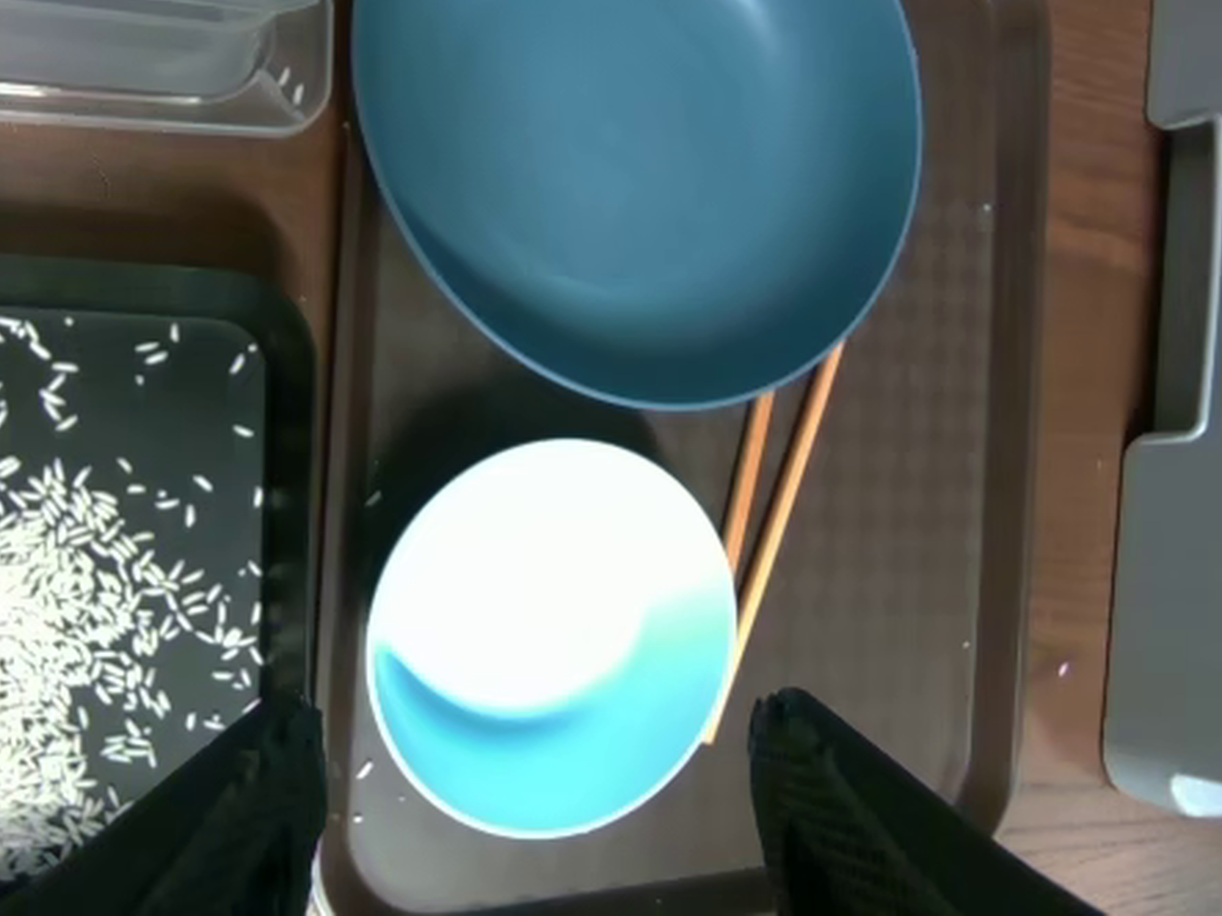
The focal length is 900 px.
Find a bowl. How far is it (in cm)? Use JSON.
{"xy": [553, 608], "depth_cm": 31.7}
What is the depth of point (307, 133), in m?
0.29
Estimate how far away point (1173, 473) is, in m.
0.41
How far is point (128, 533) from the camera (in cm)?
26.9
